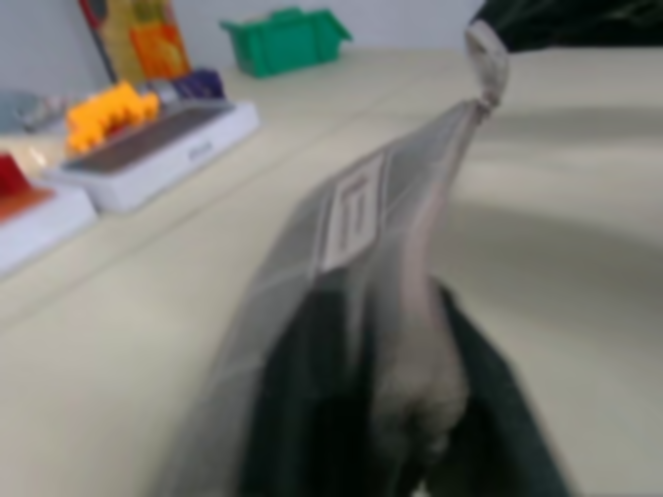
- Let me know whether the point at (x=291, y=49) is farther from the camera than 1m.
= no
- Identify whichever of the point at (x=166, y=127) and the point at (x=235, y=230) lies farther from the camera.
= point at (x=166, y=127)
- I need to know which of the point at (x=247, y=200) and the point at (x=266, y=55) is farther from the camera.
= point at (x=266, y=55)
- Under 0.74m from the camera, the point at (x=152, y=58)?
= yes
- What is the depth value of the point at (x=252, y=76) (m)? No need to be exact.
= 0.61
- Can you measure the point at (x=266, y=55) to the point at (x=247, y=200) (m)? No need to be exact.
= 0.39
